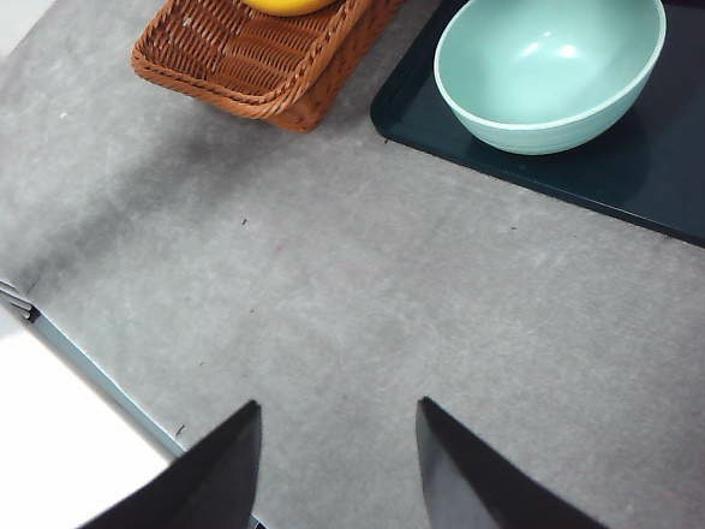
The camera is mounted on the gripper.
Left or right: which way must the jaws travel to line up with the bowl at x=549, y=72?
Right
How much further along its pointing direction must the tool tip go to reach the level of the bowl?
10.9 inches
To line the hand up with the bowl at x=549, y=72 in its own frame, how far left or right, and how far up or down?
5.5 inches right, 2.9 inches up
